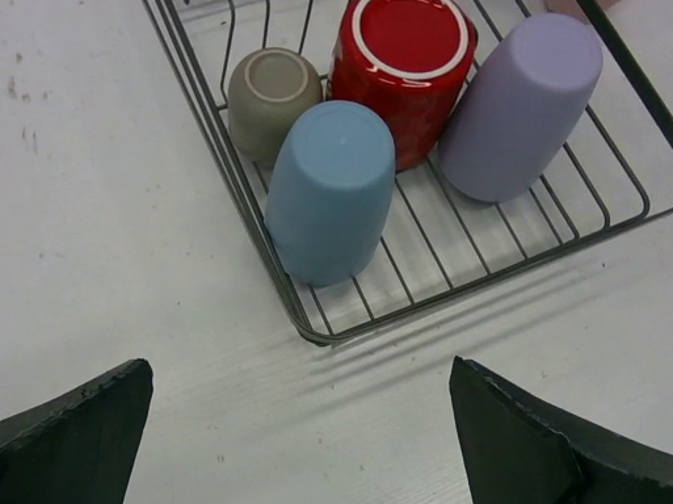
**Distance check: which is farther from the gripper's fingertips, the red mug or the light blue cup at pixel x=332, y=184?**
red mug

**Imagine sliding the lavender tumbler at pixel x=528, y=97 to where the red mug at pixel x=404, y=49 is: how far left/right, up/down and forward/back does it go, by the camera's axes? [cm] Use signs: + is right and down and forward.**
[-6.5, -3.5, 1.7]

